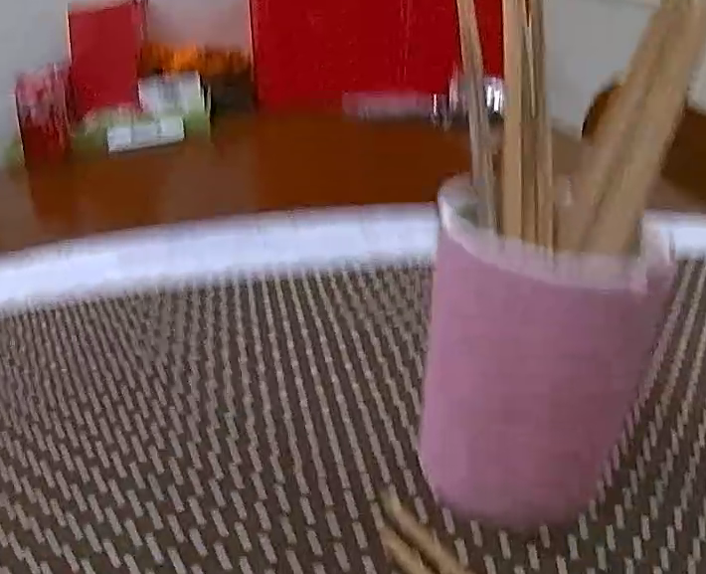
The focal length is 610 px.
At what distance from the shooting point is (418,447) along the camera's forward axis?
10.03 inches

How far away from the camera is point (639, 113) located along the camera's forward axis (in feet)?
0.705

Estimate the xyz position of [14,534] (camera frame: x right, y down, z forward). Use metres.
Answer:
(-0.141, 0.091, 0.207)

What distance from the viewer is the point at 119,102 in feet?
2.841

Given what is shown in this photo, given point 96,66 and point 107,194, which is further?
point 96,66

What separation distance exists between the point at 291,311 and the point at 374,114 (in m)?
0.559

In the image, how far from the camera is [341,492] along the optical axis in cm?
23.1

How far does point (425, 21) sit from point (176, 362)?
0.710m

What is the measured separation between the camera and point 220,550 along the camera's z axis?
206mm

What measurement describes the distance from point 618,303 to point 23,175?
71.8cm

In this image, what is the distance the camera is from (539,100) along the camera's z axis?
230mm

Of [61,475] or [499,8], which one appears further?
[499,8]

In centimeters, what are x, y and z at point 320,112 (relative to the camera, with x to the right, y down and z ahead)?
(-4.8, -25.6, 86.9)

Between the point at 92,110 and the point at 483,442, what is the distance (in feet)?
2.818

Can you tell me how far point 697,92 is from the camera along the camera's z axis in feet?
3.860

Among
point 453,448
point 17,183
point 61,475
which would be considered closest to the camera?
point 453,448

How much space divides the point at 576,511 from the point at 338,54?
0.779 meters

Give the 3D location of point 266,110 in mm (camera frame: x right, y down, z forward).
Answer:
(-128, -268, 891)

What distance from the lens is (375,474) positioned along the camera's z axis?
0.241 meters

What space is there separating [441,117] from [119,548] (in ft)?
2.449

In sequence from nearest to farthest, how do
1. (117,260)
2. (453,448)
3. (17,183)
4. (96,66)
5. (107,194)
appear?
1. (453,448)
2. (117,260)
3. (107,194)
4. (17,183)
5. (96,66)

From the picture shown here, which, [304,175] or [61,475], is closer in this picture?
[61,475]

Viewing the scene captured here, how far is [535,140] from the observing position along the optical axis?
0.748ft
